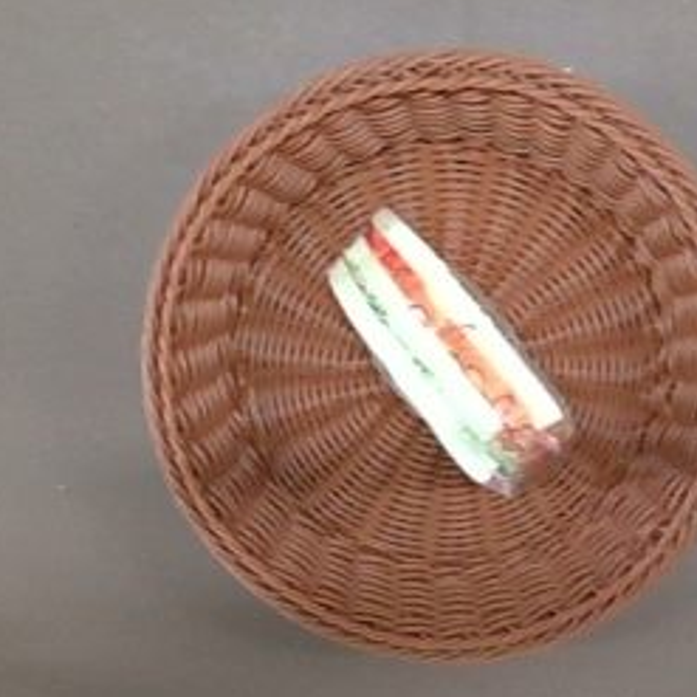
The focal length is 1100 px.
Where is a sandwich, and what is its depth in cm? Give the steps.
Location: (447, 348)
Endpoints: (397, 392), (489, 317)
Span in the image = √((489 - 397)² + (392 - 317)²) = 119 px
Actual span ≈ 5.3 cm
Distance from the camera = focal length × actual span / span in the image = 1100 × 5.3 / 119 = 49.0 cm
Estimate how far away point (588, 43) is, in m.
0.540
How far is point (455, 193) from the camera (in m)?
0.544
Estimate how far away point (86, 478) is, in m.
0.595
